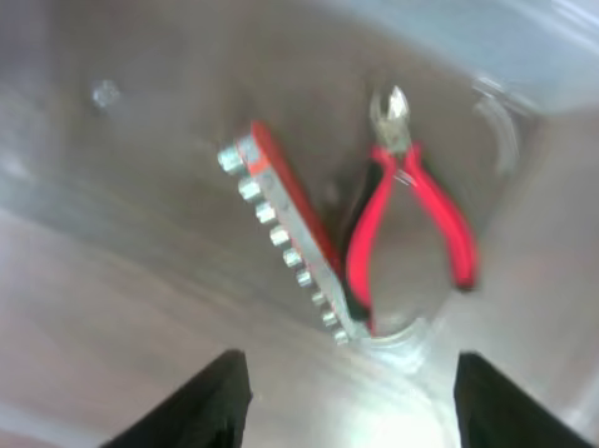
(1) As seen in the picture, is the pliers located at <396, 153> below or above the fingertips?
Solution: above
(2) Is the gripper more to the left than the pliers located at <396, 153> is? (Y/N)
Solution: Y
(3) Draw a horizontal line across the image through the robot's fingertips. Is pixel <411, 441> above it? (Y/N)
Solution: N
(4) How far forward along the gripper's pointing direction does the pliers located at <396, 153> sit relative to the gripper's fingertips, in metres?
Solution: 0.130
